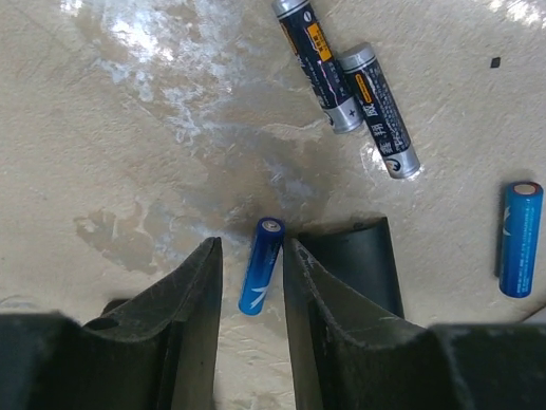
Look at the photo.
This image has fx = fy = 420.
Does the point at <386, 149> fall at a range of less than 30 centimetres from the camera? Yes.
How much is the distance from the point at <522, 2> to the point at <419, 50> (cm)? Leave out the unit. 2.7
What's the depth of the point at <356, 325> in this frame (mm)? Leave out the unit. 74
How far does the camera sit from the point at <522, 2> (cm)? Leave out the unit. 11.1
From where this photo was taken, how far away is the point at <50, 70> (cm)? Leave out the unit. 13.1
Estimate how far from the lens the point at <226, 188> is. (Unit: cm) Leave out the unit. 14.9
